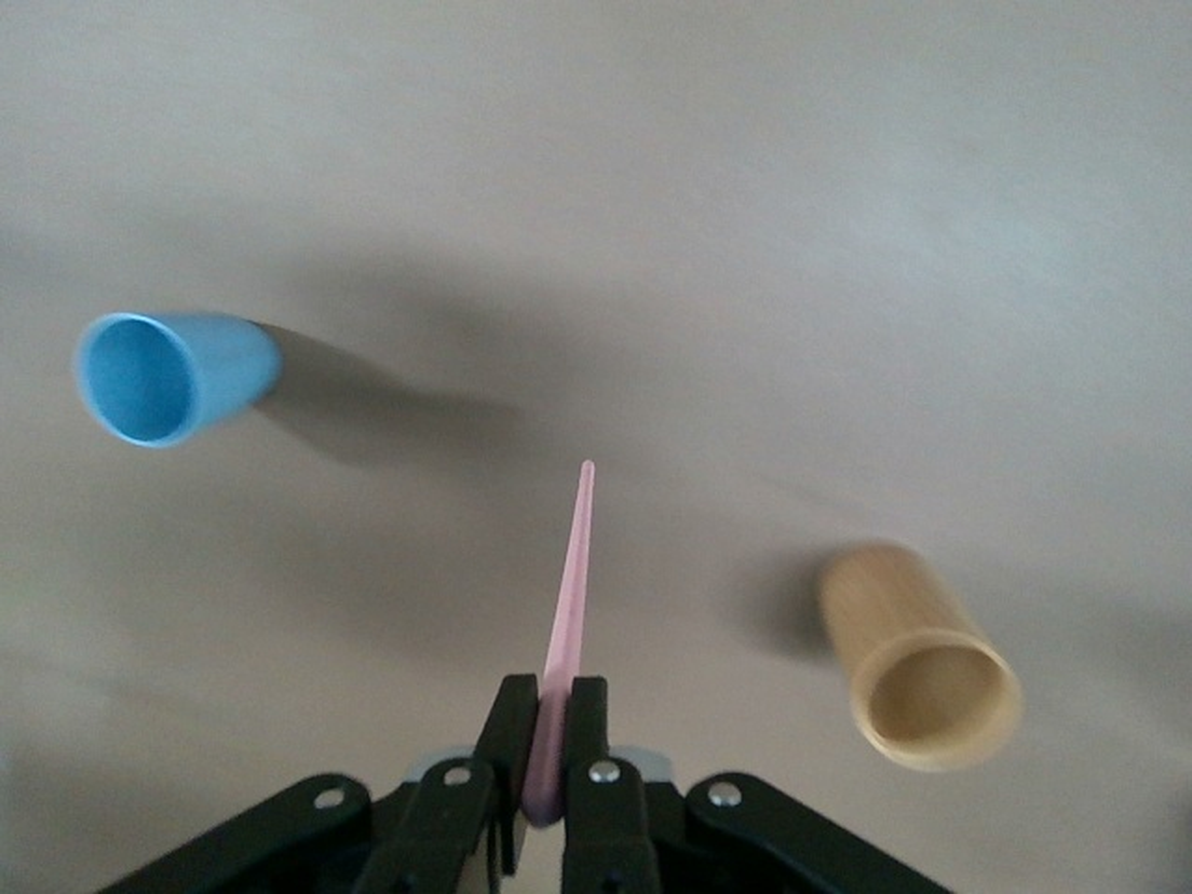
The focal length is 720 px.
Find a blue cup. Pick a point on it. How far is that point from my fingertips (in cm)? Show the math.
Where the fingertips would meet: at (553, 712), depth ≈ 16.4 cm
Blue cup: at (164, 379), depth ≈ 47.8 cm
Forward = object depth − fingertip depth = 47.8 − 16.4 = 31.4 cm
Right of the fingertips ≈ -28.1 cm
Down from the fingertips ≈ -10.7 cm
Total distance = √(forward² + right² + down²) = √(31.4² + (-28.1)² + (-10.7)²) = 43.5 cm
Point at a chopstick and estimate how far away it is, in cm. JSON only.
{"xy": [568, 568], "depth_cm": 20.9}
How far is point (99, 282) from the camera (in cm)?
51.8
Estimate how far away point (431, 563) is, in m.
0.541
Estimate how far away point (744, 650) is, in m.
0.523
